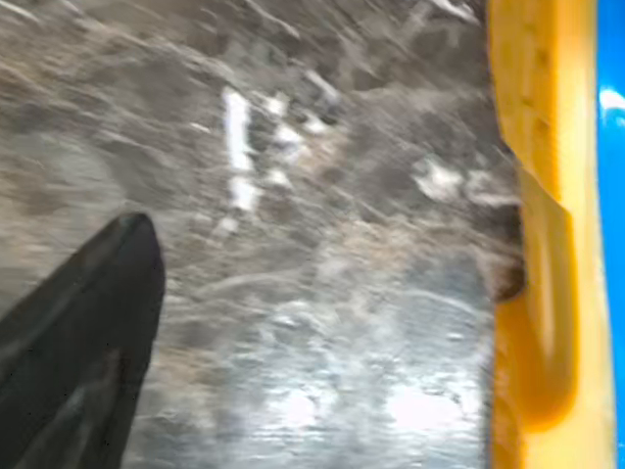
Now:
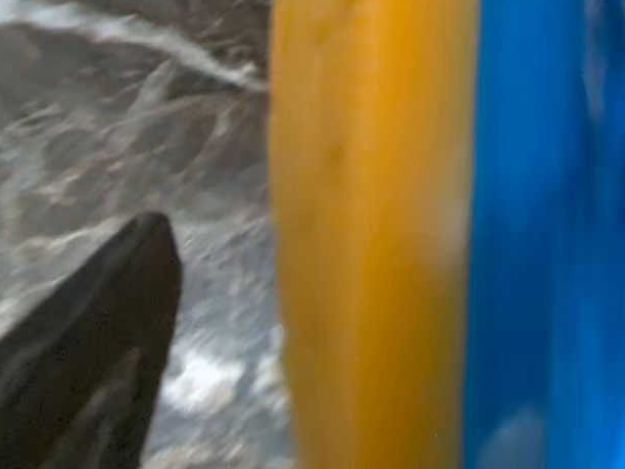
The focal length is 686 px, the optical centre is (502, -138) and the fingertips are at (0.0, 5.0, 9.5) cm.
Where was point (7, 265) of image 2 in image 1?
[343, 104]
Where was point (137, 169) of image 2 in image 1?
[407, 58]
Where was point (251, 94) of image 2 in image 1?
[468, 22]
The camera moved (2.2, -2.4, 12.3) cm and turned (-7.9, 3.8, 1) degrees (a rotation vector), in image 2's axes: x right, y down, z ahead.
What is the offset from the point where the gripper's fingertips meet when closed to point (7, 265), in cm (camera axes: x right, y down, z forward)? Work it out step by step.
Match in image 1: (343, 104)
Lens distortion: small
With the camera's turn undone = (343, 104) rotated by (7.9, -3.8, -1) degrees = (305, 8)
Disparity in x = 305 - 7 = 298 px
Pixels from centre = 305 - 502 = -197 px
Depth = (focal length × move right - pixels from centre × move ahead) / disparity = (686 × 2.2 - (-197) × 12.3) / 298 = (1509.2 - (-2423.1)) / 298 = 3932.3 / 298 = 13.2 cm
Right of the camera ≈ -9.6 cm
Down from the camera ≈ 7.3 cm
Offset = (right, down, depth) - fingertips = (-9.6, 7.3, 13.2) - (0.0, 5.0, 9.5) = (-9.6, 2.3, 3.7) cm
Between the fingers? no
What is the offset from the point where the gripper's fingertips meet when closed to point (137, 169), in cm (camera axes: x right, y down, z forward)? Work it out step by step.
Match in image 1: (407, 58)
Lens distortion: small
With the camera's turn undone = (407, 58) rotated by (7.9, -3.8, -1) degrees = (366, -38)
Disparity in x = 366 - 137 = 229 px
Pixels from centre = 366 - 502 = -136 px
Depth = (focal length × move right - pixels from centre × move ahead) / disparity = (686 × 2.2 - (-136) × 12.3) / 229 = (1509.2 - (-1672.8)) / 229 = 3182 / 229 = 13.9 cm
Right of the camera ≈ -7.4 cm
Down from the camera ≈ 5.8 cm
Offset = (right, down, depth) - fingertips = (-7.4, 5.8, 13.9) - (0.0, 5.0, 9.5) = (-7.4, 0.8, 4.4) cm
Between the fingers? no
